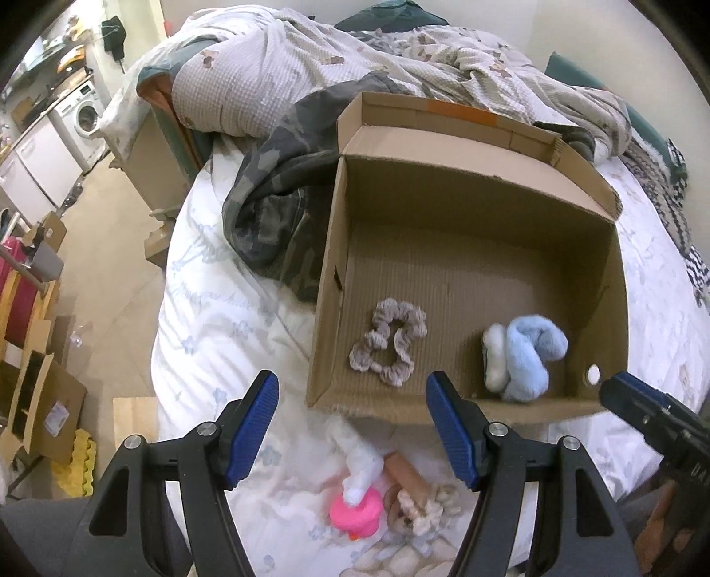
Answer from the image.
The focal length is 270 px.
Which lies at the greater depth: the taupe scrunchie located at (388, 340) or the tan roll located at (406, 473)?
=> taupe scrunchie
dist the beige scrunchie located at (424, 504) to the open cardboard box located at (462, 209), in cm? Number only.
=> 26.5
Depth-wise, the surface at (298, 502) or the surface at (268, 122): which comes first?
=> surface at (298, 502)
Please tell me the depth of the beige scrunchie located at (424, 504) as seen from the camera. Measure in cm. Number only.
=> 17.6
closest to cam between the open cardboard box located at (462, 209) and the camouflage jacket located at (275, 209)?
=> open cardboard box
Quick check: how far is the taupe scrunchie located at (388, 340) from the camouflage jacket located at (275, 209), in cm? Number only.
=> 18.1
